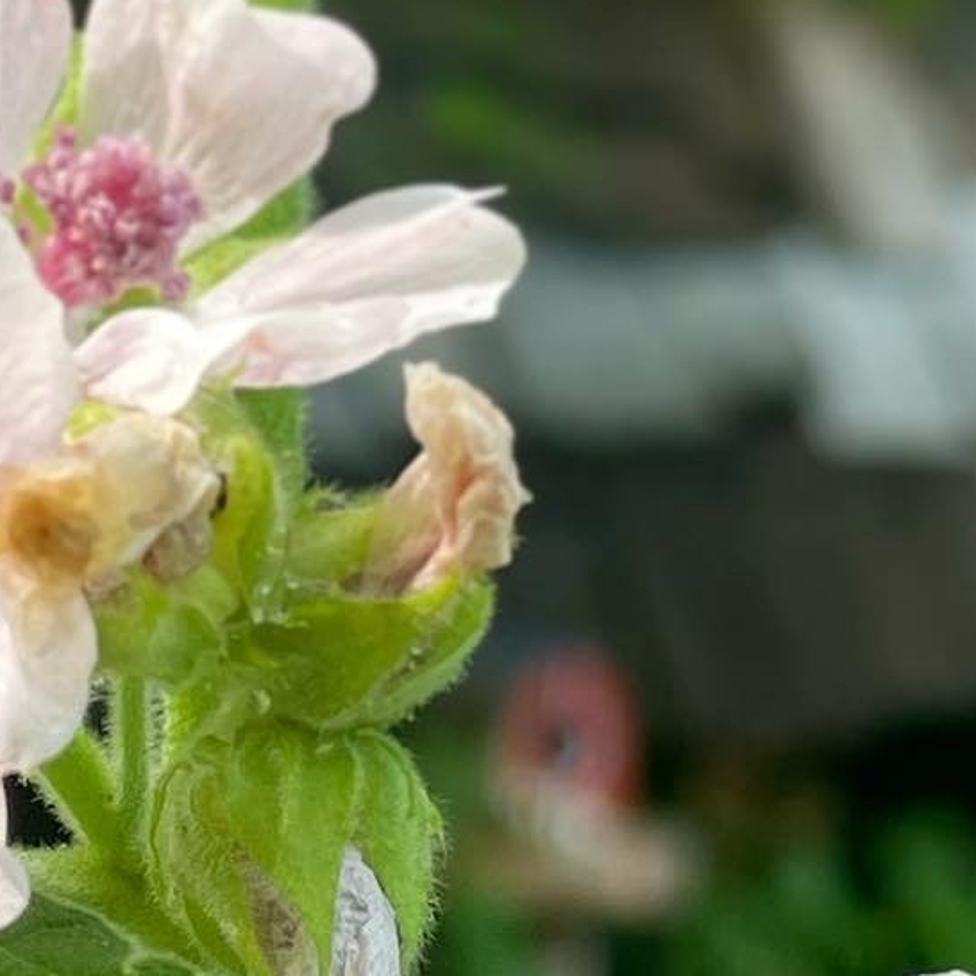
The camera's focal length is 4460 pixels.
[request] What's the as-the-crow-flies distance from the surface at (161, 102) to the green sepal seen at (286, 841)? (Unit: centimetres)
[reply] approx. 5.2cm
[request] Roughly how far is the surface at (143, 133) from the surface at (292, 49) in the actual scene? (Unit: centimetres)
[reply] approx. 1.0cm
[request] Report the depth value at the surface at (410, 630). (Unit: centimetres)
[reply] approx. 22.9cm
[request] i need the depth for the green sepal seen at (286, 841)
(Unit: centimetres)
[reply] approx. 22.6cm
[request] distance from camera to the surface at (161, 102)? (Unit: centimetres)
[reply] approx. 25.4cm
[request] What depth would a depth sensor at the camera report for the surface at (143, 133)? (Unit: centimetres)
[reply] approx. 25.5cm
